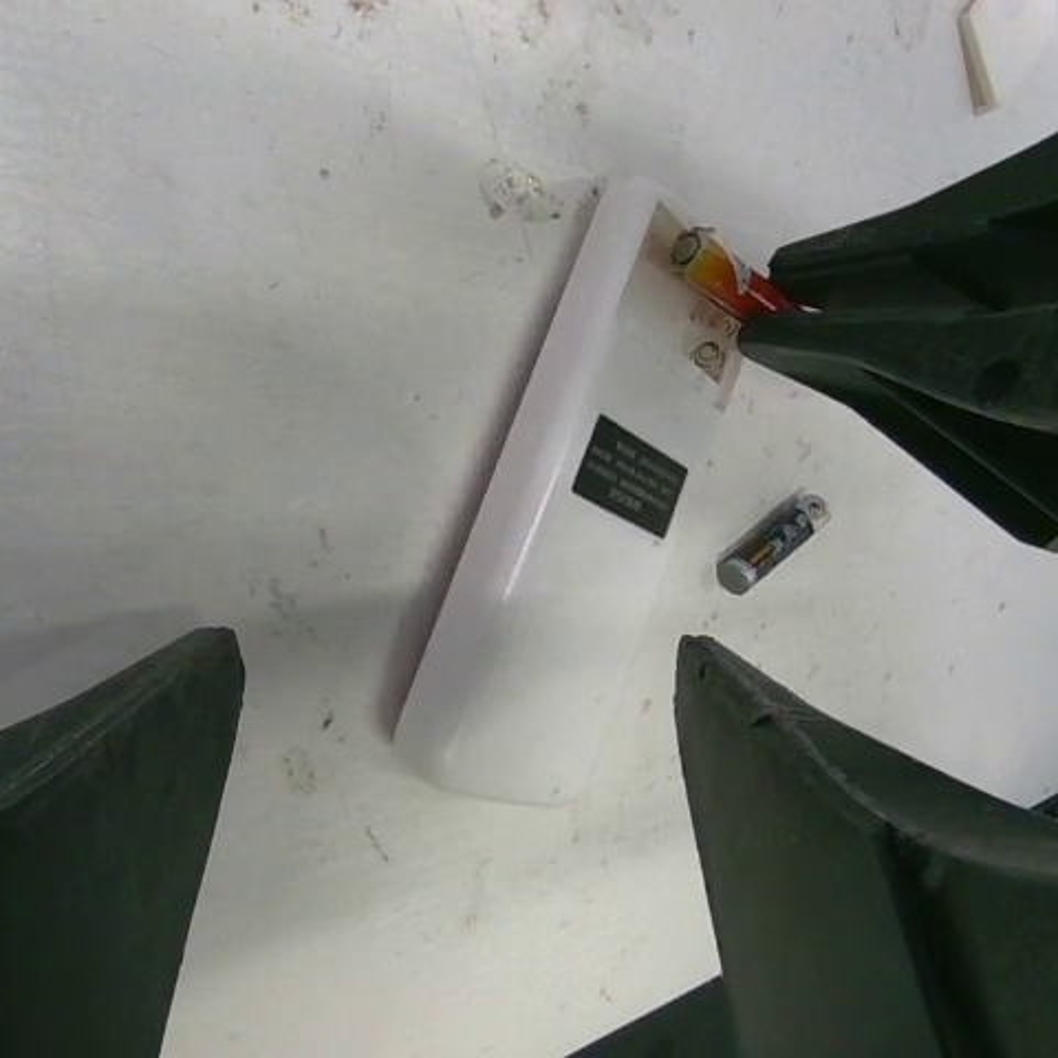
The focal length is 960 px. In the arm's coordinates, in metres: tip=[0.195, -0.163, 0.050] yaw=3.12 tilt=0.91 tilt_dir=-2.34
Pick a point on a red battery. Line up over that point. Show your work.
Red battery: pixel (717, 274)
Spot straight below the gripper: (312, 582)
Error right in the picture ~ 0.089 m
Error up in the picture ~ 0.057 m
Picture right, in the arm's axes = (cos(yaw), sin(yaw)) = (cos(3.12), sin(3.12)) = (-1.000, 0.022)
Picture up, in the arm's axes = (-sin(yaw), cos(yaw)) = (-0.022, -1.000)
Move = error right * picture right + error up * picture up = 0.089 * (-1.000, 0.022) + 0.057 * (-0.022, -1.000) = (-0.090, -0.055) m
Goal = tip + move = (0.195, -0.163) + (-0.090, -0.055) = (0.105, -0.218) m
Distance to move = sqrt((-0.090)**2 + (-0.055)**2) = 0.105 m
Lined up to begin with (within 0.02 m)? 0.105 >= 0.02, so no
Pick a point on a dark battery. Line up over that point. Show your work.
Dark battery: pixel (772, 543)
Spot straight below the gripper: (312, 582)
Error right in the picture ~ 0.140 m
Error up in the picture ~ -0.015 m, ignoring height (the point only appears above the landing spot because of the viewpoint)
Picture right, in the arm's axes = (cos(yaw), sin(yaw)) = (cos(3.12), sin(3.12)) = (-1.000, 0.022)
Picture up, in the arm's axes = (-sin(yaw), cos(yaw)) = (-0.022, -1.000)
Move = error right * picture right + error up * picture up = 0.140 * (-1.000, 0.022) + (-0.015) * (-0.022, -1.000) = (-0.140, 0.018) m
Goal = tip + move = (0.195, -0.163) + (-0.140, 0.018) = (0.055, -0.145) m
Distance to move = sqrt((-0.140)**2 + 0.018**2) = 0.141 m
Lined up to begin with (within 0.02 m)? 0.141 >= 0.02, so no
